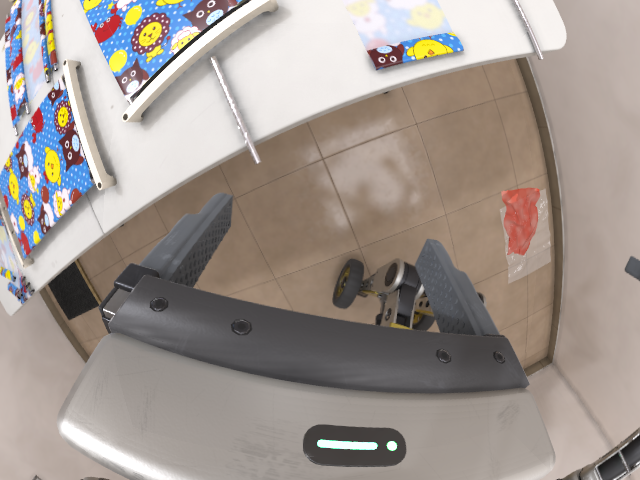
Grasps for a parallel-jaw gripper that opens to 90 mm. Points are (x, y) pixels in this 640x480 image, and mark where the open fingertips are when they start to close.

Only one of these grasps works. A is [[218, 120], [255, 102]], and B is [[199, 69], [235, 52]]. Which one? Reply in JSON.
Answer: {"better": "A", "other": "off_balance"}

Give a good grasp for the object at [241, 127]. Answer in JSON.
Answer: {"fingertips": [[223, 112], [244, 101]]}

